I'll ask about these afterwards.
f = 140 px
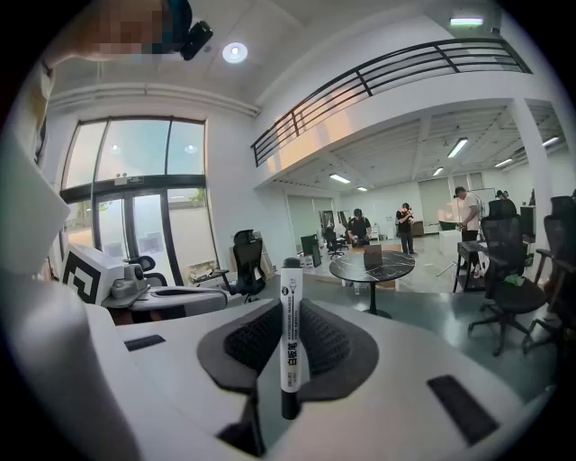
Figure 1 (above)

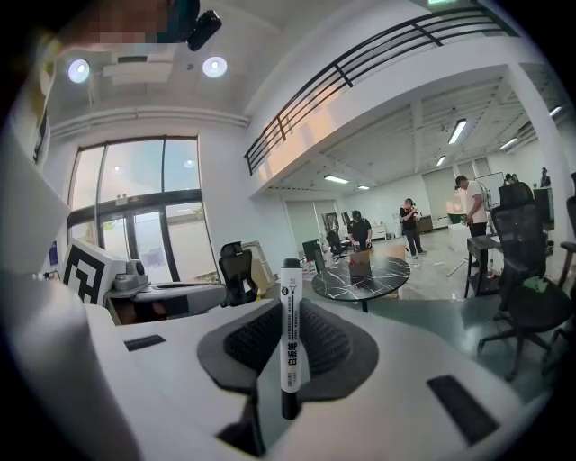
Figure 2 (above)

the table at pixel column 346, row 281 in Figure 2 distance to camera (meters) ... 1.0
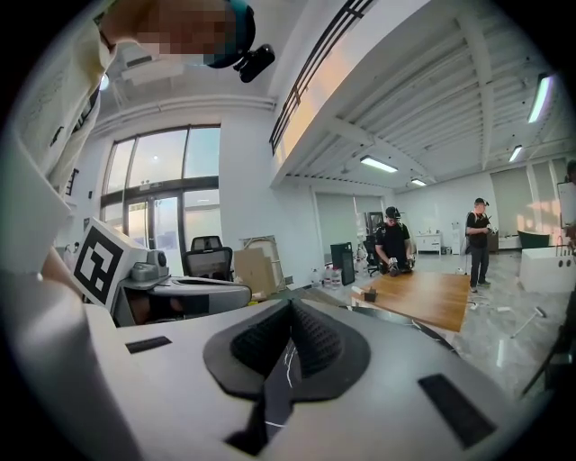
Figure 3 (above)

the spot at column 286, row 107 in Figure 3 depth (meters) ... 2.2
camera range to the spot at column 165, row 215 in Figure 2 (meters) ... 2.5
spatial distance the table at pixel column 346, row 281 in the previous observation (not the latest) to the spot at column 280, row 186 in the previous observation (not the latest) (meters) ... 3.8
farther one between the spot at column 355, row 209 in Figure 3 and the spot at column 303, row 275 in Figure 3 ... spot at column 355, row 209 in Figure 3
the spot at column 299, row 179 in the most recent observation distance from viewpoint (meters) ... 3.5
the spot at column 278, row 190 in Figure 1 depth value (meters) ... 4.3
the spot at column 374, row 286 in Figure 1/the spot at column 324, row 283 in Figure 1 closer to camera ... spot at column 374, row 286 in Figure 1
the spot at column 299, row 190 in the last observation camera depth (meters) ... 3.5
